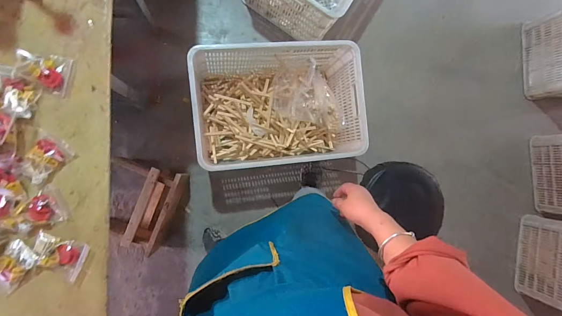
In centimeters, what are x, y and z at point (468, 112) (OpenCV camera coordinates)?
(112.8, -27.3, 183.3)

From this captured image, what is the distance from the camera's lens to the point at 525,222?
1659 mm

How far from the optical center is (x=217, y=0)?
54.28 inches

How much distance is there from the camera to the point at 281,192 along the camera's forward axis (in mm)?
1423

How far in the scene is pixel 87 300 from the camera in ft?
1.87

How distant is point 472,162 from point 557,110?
0.47m

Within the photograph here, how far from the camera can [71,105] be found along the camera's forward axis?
1.867ft

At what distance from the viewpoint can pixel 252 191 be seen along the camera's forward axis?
1406 mm

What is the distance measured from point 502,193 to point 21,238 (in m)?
2.14

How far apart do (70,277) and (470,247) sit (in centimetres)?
198.4

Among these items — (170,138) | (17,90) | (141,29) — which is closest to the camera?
(17,90)

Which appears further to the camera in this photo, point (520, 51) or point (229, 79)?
point (520, 51)

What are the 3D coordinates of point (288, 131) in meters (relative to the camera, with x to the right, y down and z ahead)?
(0.031, -0.112, 1.285)

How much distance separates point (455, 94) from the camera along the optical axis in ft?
6.03

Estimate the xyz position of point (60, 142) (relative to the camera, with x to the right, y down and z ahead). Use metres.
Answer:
(-0.397, -0.028, 0.549)

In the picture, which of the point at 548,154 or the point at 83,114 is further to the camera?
the point at 548,154

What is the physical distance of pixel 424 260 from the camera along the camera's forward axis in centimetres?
38.4

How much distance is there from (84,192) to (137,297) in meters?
0.95

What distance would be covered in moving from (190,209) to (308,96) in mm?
711

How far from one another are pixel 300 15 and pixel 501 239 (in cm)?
166.0

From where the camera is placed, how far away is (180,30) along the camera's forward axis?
1.66m

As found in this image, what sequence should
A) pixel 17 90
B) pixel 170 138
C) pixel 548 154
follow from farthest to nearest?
pixel 548 154 > pixel 170 138 > pixel 17 90

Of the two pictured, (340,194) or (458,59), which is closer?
(340,194)
